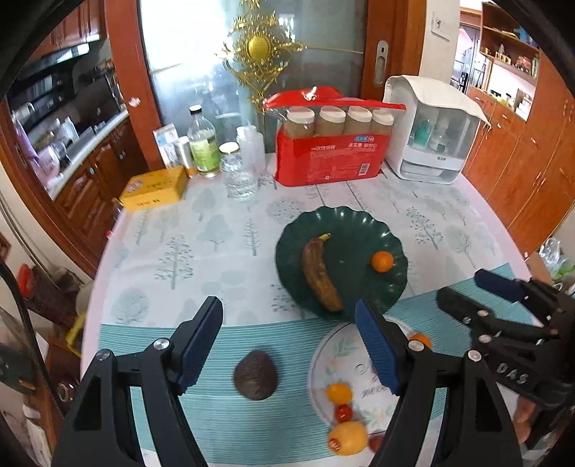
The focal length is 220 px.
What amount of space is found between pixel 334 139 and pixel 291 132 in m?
0.094

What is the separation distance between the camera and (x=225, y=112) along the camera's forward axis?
0.542 metres

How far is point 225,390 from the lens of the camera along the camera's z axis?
10.45 inches

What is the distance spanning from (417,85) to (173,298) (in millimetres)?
686

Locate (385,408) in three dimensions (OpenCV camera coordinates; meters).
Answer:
(0.149, 0.249, 0.238)

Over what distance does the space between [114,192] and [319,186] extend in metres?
1.602

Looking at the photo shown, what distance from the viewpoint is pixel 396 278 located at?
353mm

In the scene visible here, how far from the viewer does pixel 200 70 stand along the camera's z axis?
1.401ft

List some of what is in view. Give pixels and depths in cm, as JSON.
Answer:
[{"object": "small orange", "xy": [382, 260], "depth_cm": 35.8}, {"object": "dark avocado", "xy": [255, 375], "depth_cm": 23.5}, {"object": "dark green plate", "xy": [359, 223], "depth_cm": 43.5}, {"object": "white appliance", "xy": [431, 137], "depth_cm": 45.4}, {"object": "white printed plate", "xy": [341, 352], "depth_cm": 30.1}, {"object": "yellow box", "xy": [155, 187], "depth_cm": 48.3}]

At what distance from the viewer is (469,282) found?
355 millimetres

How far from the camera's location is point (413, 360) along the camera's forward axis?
0.214 feet

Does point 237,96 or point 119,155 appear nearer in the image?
point 237,96

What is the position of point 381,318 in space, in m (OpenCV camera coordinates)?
(0.045, 0.035, 0.094)

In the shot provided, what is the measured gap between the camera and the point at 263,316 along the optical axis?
339mm

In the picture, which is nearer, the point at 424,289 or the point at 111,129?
the point at 424,289

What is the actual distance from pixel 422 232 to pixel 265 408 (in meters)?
0.471

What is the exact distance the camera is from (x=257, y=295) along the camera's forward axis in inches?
14.27

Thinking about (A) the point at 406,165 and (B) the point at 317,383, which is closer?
(B) the point at 317,383
